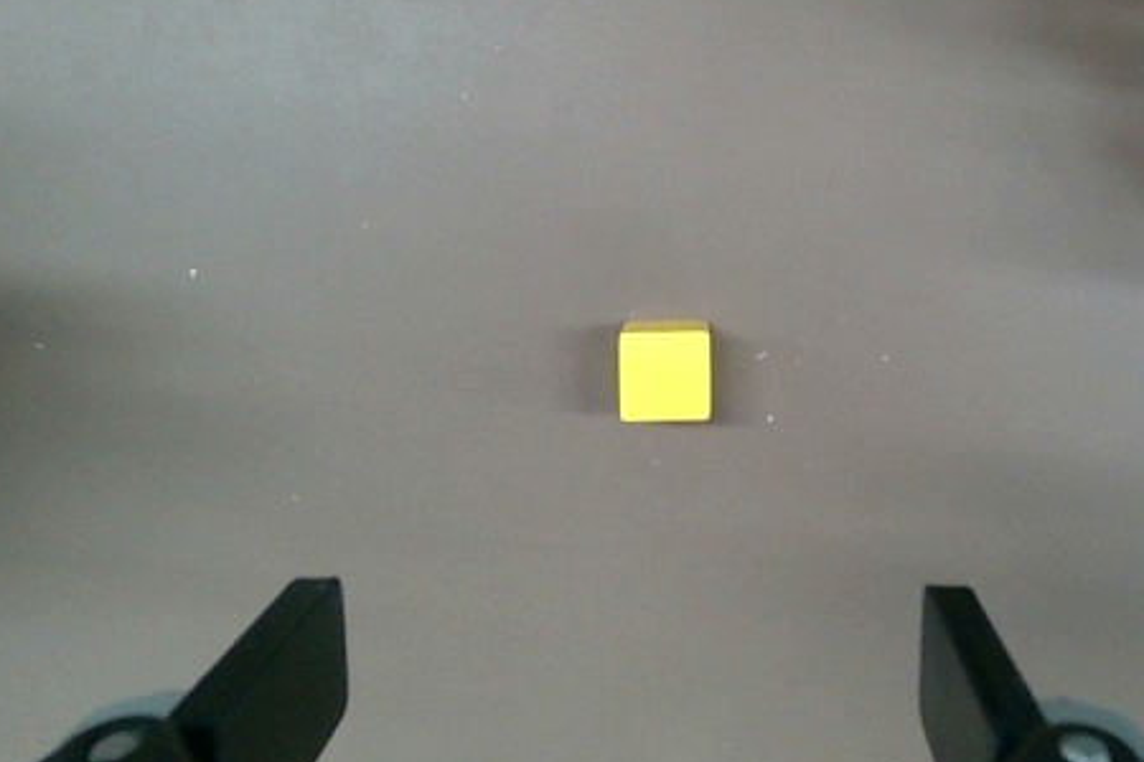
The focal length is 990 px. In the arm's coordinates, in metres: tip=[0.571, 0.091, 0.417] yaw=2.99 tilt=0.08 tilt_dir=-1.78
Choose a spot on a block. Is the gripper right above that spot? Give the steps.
Block: at (664, 372)
Going straight down, the gripper lands at: (679, 338)
Offset right in the image ≈ -0.008 m
Offset up in the image ≈ -0.018 m
Image right, in the arm's axes = (cos(yaw), sin(yaw)) = (cos(2.99), sin(2.99)) = (-0.989, 0.151)
Image up, in the arm's axes = (-sin(yaw), cos(yaw)) = (-0.151, -0.989)
Move = offset right × image right + offset up × image up = -0.008 × (-0.989, 0.151) + (-0.018) × (-0.151, -0.989) = (0.011, 0.017) m
New position = tip + move = (0.571, 0.091) + (0.011, 0.017) = (0.582, 0.108) m
Distance to move = √(0.011² + 0.017²) = 0.02025 m
Lined up (within 0.02 m)? 0.02025 ≥ 0.02, so no
